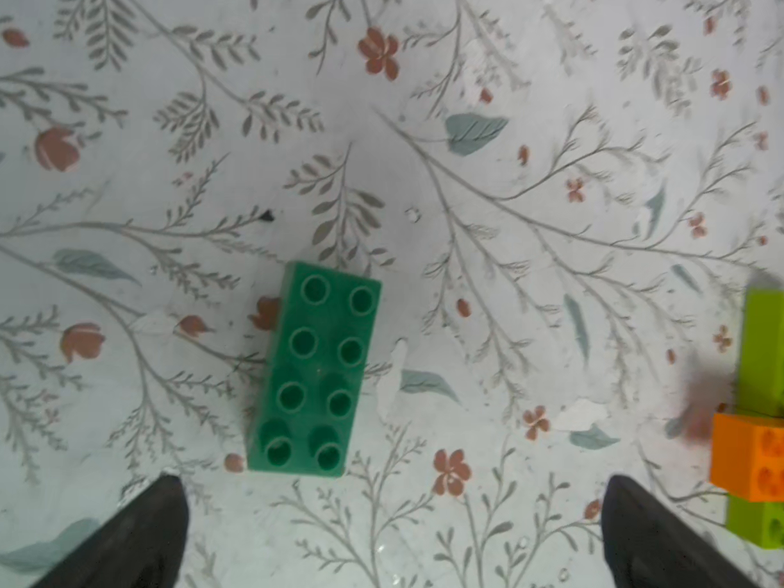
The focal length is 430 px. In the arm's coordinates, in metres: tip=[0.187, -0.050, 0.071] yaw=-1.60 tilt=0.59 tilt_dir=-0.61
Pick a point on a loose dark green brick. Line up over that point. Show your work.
Loose dark green brick: at (316, 370)
Spot straight below the gripper: (350, 422)
Offset right in the image ≈ -0.010 m
Offset up in the image ≈ 0.017 m
Image right, in the arm's axes = (cos(yaw), sin(yaw)) = (cos(-1.60), sin(-1.60)) = (-0.029, -1.000)
Image up, in the arm's axes = (-sin(yaw), cos(yaw)) = (1.000, -0.029)
Move = offset right × image right + offset up × image up = -0.010 × (-0.029, -1.000) + 0.017 × (1.000, -0.029) = (0.017, 0.010) m
Target = tip + move = (0.187, -0.050) + (0.017, 0.010) = (0.204, -0.040) m
Length of the move = √(0.017² + 0.010²) = 0.01972 m
Lined up already (within 0.02 m)? 0.01972 < 0.02, so yes
